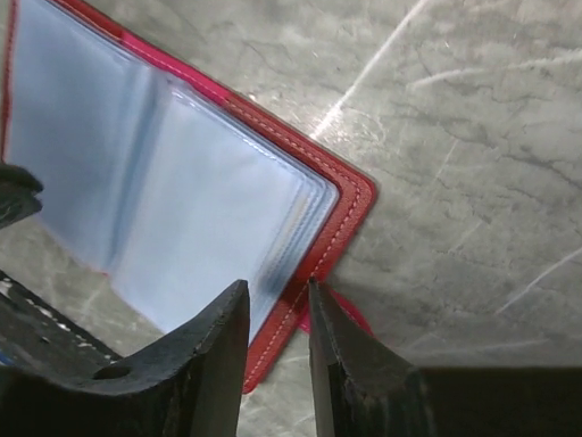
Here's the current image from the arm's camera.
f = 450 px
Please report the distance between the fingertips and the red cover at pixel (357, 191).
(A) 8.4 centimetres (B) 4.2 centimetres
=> (B)
